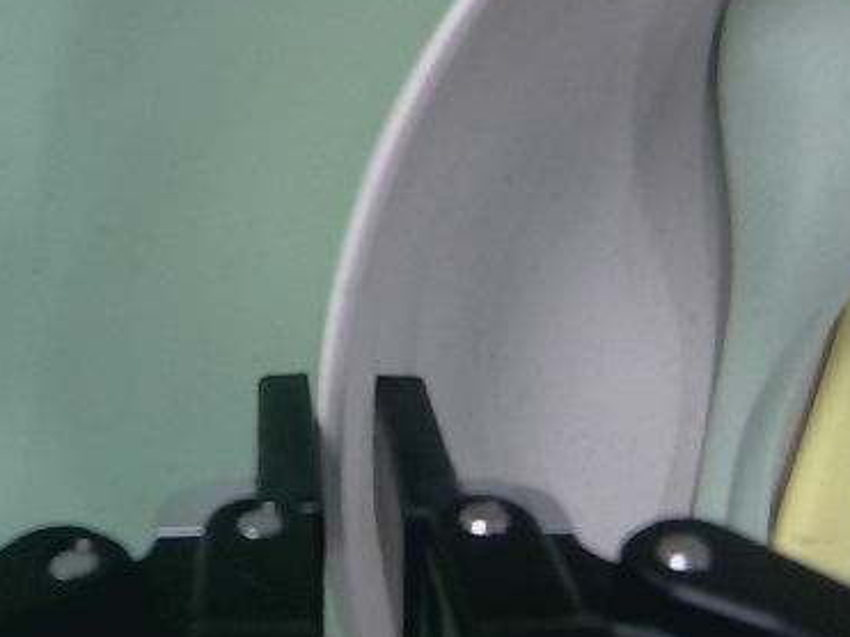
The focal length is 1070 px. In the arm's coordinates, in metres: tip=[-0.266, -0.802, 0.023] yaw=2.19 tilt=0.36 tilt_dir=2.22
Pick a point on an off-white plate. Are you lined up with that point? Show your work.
Off-white plate: pixel (534, 262)
Where the gripper would land: (296, 397)
Gap right in the image ≈ 0.044 m
Gap up in the image ≈ 0.019 m
Image right, in the arm's axes = (cos(yaw), sin(yaw)) = (cos(2.19), sin(2.19)) = (-0.580, 0.814)
Image up, in the arm's axes = (-sin(yaw), cos(yaw)) = (-0.814, -0.580)
Move = gap right × image right + gap up × image up = 0.044 × (-0.580, 0.814) + 0.019 × (-0.814, -0.580) = (-0.041, 0.025) m
Target = tip + move = (-0.266, -0.802) + (-0.041, 0.025) = (-0.307, -0.777) m
Length of the move = √((-0.041)² + 0.025²) = 0.048 m
Lined up (within 0.02 m)? 0.048 ≥ 0.02, so no
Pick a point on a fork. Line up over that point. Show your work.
Fork: pixel (825, 518)
Where the gripper would land: (296, 397)
Gap right in the image ≈ 0.103 m
Gap up in the image ≈ -0.036 m
Image right, in the arm's axes = (cos(yaw), sin(yaw)) = (cos(2.19), sin(2.19)) = (-0.580, 0.814)
Image up, in the arm's axes = (-sin(yaw), cos(yaw)) = (-0.814, -0.580)
Move = gap right × image right + gap up × image up = 0.103 × (-0.580, 0.814) + (-0.036) × (-0.814, -0.580) = (-0.030, 0.105) m
Target = tip + move = (-0.266, -0.802) + (-0.030, 0.105) = (-0.296, -0.697) m
Length of the move = √((-0.030)² + 0.105²) = 0.109 m
Lined up before the move (within 0.02 m)? 0.109 ≥ 0.02, so no
